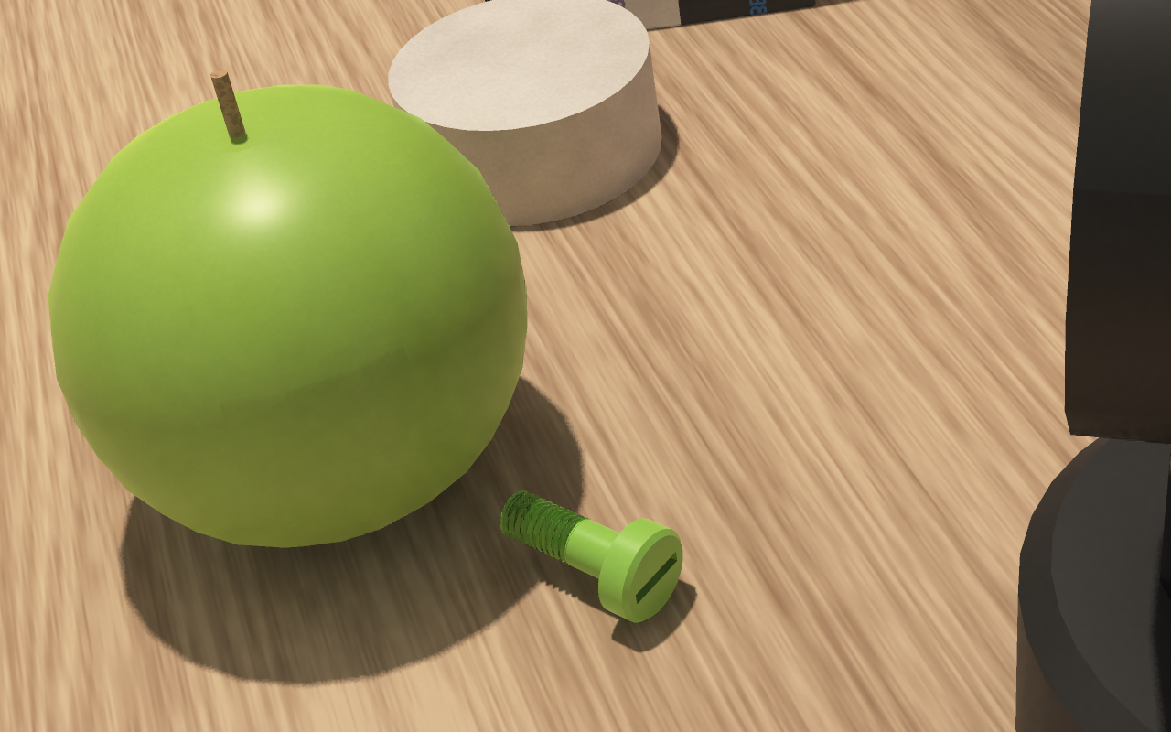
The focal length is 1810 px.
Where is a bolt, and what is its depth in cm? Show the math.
Location: (602, 553)
Edges: (504, 505), (674, 586)
Apparent span = sqrt((674 - 504)^2 + (586 - 505)^2) = 188 px
Actual span ≈ 3.0 cm
Distance from the camera = focal length * actual span / apparent span = 1810 * 3.0 / 188 = 28.9 cm
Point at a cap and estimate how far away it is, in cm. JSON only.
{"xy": [538, 101], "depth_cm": 35.5}
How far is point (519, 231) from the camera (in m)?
0.362
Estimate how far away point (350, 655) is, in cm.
28.1
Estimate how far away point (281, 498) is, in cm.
26.7
